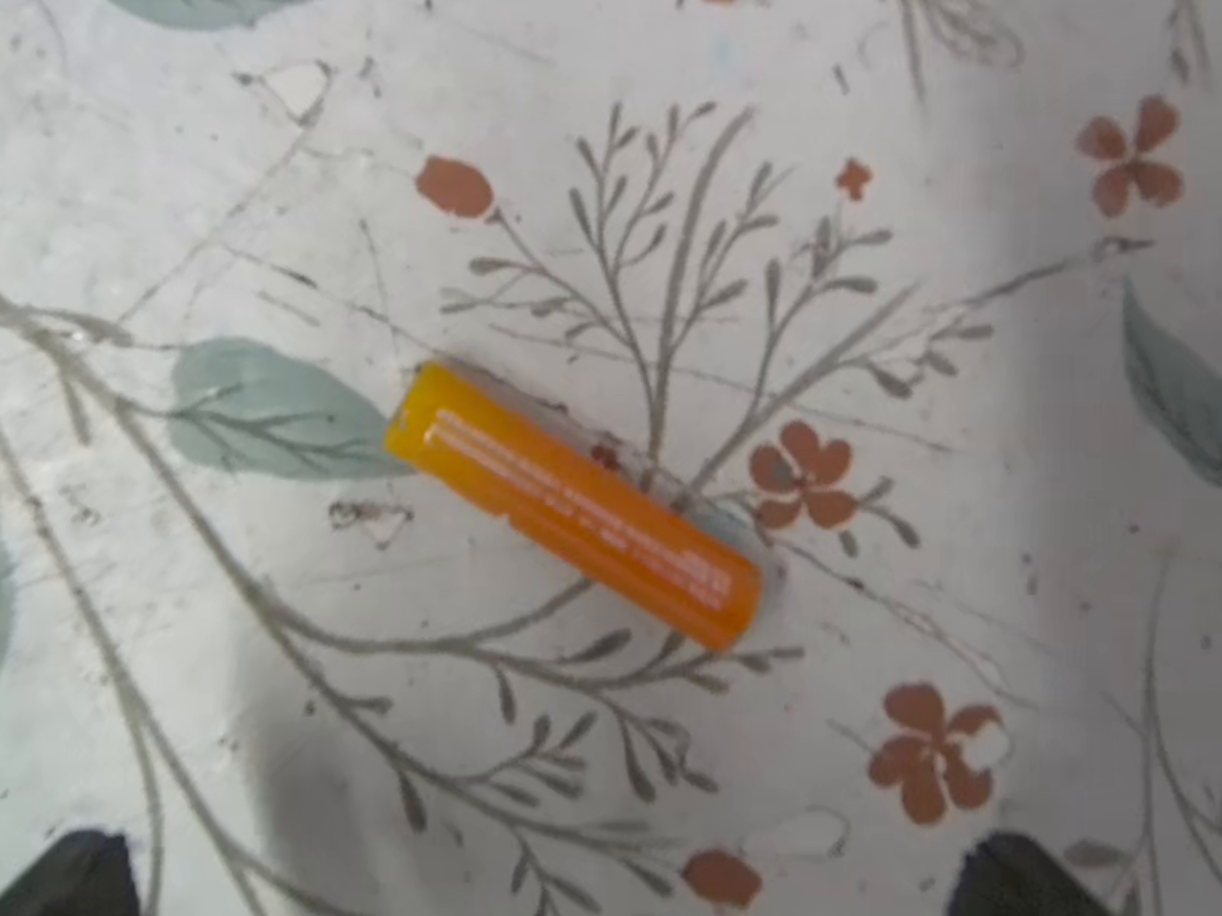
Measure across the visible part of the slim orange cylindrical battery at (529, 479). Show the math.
Physical size ≈ 4.2 cm
Endpoints: (405, 401), (752, 618)
Size in the image = √((752 − 405)² + (618 − 401)²) = 409 px
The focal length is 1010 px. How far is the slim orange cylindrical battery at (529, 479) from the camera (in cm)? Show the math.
Distance = focal length × physical size / size in the image = 1010 × 4.2 / 409 = 10.4 cm
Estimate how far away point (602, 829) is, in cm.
12.0
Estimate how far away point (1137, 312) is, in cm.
11.5
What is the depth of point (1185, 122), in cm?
11.3
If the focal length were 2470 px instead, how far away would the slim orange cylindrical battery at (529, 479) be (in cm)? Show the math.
Distance = focal length × physical size / size in the image = 2470 × 4.2 / 409 = 25.4 cm
